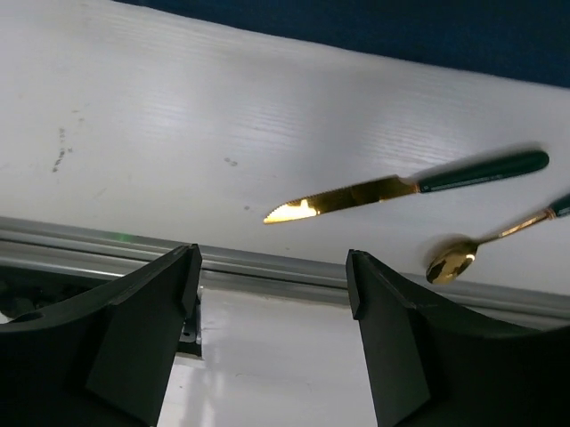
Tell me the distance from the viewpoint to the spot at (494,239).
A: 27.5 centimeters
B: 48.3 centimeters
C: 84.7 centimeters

A: 27.5 centimeters

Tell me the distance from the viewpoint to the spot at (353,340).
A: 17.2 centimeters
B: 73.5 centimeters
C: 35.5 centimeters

C: 35.5 centimeters

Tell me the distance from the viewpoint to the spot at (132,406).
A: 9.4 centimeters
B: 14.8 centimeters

A: 9.4 centimeters

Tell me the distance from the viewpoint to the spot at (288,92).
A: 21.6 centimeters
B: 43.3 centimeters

A: 21.6 centimeters

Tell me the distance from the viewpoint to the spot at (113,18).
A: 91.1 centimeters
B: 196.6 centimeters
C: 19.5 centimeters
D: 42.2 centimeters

C: 19.5 centimeters

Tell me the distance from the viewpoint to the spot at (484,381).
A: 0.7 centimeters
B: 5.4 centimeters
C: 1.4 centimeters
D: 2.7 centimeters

B: 5.4 centimeters

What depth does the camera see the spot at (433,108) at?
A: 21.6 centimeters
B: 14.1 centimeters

A: 21.6 centimeters

